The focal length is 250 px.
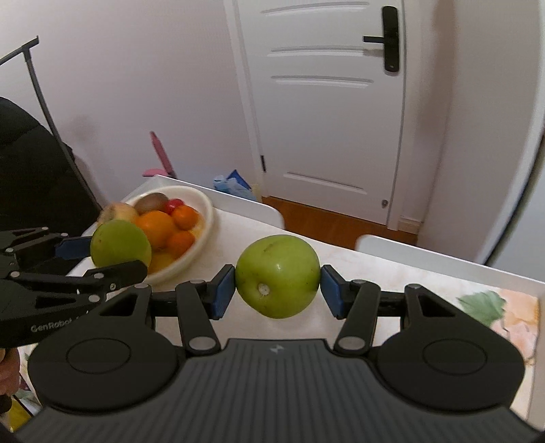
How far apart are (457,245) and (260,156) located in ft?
4.04

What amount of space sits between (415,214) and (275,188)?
0.85 metres

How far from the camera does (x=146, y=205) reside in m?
0.36

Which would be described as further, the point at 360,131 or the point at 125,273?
the point at 360,131

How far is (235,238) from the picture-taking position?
346 millimetres

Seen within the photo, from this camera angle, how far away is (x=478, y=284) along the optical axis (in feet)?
0.71

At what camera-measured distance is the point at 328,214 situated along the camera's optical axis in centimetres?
146.3

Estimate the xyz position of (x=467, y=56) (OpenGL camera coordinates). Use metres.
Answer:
(0.491, 0.391, -0.418)

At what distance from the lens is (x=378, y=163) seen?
1125mm

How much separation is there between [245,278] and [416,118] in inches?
41.51

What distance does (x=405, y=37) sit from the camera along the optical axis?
0.70 metres

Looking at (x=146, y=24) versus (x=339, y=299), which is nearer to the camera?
(x=339, y=299)

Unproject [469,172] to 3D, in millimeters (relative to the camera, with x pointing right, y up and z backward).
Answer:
(412, 78, -423)

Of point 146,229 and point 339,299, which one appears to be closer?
point 339,299

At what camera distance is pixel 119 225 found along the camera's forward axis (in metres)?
0.17

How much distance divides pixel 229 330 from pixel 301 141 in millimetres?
1153

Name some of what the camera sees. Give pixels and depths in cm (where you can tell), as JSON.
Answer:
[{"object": "table", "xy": [374, 269], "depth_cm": 27.4}, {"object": "black stand", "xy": [51, 119]}, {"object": "bowl", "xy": [204, 208], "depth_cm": 36.2}]

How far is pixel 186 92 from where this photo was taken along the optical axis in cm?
95.7
